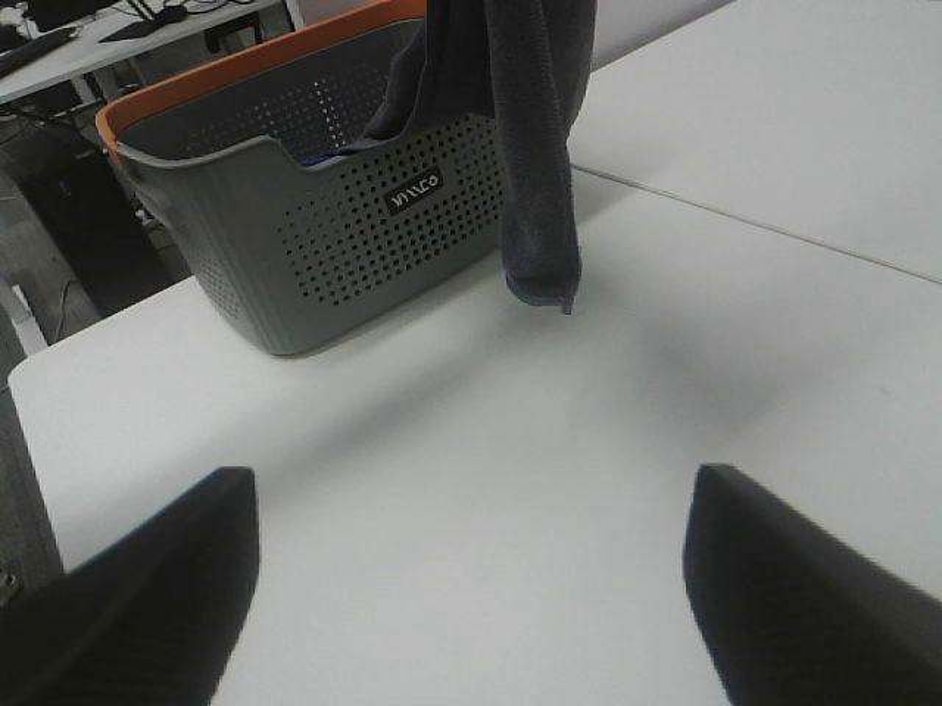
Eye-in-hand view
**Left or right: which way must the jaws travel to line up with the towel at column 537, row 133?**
Right.

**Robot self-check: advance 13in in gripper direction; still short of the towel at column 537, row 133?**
No.

